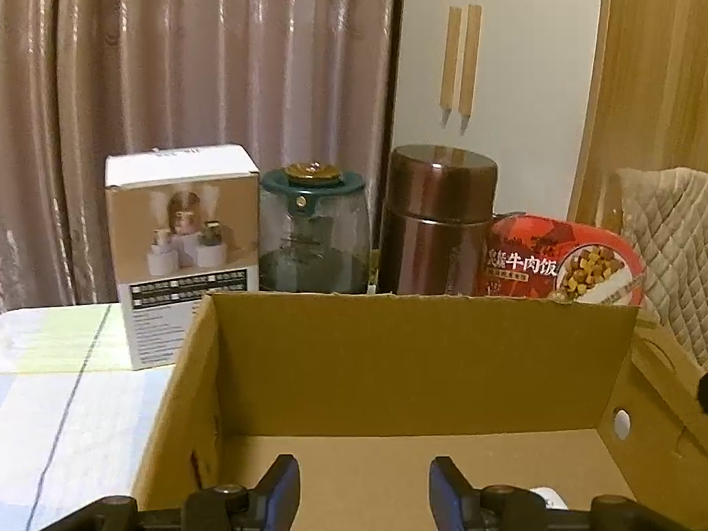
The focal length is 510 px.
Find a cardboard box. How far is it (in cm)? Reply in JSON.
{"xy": [183, 211], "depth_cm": 39.9}
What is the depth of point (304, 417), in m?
0.391
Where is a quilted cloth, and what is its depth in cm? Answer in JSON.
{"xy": [698, 235], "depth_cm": 64.9}
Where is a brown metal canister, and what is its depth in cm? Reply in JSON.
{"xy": [439, 202], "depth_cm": 46.8}
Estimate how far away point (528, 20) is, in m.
0.656
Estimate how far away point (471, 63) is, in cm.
83.8
